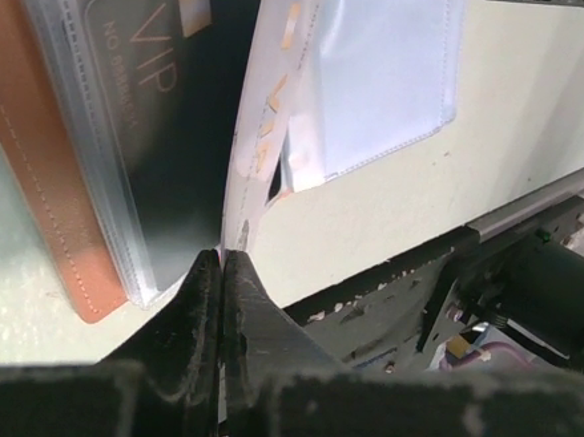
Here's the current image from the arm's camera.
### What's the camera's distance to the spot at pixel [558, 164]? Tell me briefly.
I'd say 40.8 cm.

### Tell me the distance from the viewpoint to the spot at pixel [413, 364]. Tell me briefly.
Around 38.3 cm.

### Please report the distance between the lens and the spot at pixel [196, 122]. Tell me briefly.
Approximately 13.3 cm.

